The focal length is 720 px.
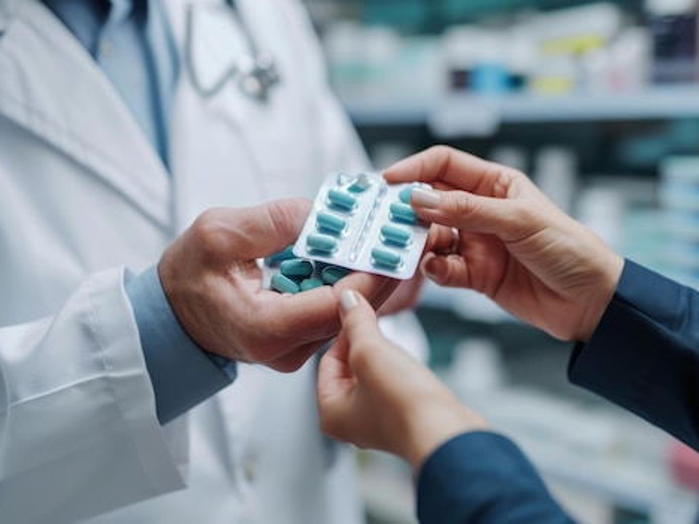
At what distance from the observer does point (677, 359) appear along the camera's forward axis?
0.60 metres

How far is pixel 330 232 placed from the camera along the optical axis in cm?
59

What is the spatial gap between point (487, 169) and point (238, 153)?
30 cm

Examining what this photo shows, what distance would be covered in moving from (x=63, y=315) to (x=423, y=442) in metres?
0.33

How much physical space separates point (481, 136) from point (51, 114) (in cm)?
111

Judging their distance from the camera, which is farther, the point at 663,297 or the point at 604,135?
the point at 604,135

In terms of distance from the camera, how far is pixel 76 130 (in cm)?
71

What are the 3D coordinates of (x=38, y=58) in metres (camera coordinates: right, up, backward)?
(-0.31, 0.20, -0.71)

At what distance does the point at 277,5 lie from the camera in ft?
3.33

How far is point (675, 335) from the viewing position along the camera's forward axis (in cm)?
61

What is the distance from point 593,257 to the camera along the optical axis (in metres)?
0.64

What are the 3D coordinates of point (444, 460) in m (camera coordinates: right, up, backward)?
(0.05, -0.11, -0.41)

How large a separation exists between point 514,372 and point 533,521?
1.15 metres

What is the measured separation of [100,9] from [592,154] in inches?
39.6

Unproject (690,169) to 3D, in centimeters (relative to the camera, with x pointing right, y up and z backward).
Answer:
(52, 14, -108)

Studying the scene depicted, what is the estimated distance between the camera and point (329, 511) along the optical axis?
0.91 meters

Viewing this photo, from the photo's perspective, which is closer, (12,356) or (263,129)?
(12,356)

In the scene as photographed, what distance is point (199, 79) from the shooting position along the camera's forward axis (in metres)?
0.82

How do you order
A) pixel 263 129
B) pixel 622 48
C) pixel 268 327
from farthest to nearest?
pixel 622 48, pixel 263 129, pixel 268 327

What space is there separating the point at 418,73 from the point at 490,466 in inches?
43.2

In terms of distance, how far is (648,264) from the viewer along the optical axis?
3.77 feet

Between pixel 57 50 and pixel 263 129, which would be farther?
pixel 263 129

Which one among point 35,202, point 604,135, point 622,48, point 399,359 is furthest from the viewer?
point 604,135
